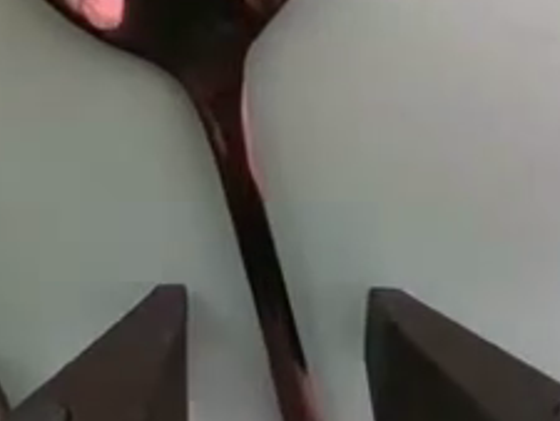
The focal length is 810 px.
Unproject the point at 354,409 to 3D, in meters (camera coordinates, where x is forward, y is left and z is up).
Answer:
(0.121, -0.011, -0.029)

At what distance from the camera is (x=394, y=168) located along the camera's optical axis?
11.1 centimetres

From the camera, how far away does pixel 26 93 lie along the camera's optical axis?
10.1 cm

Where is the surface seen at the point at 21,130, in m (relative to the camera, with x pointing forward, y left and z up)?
(0.103, 0.034, 0.010)

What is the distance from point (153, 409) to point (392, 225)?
5.2 centimetres

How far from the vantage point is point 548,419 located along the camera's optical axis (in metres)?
0.071

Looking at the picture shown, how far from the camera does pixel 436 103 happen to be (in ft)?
0.356

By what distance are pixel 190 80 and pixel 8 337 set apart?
45mm

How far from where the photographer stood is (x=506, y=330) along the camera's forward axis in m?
0.120

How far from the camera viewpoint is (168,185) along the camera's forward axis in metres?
0.108

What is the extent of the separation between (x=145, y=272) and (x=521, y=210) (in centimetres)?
5.3

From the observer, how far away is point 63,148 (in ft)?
0.342

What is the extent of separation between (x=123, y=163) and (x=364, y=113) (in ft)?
0.107

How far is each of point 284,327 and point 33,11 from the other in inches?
2.11

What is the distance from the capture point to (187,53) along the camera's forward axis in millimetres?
99

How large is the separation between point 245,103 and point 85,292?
0.034 m

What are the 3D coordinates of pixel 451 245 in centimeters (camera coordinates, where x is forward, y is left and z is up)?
(11.5, -2.4, -0.5)

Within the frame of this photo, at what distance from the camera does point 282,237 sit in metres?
0.112
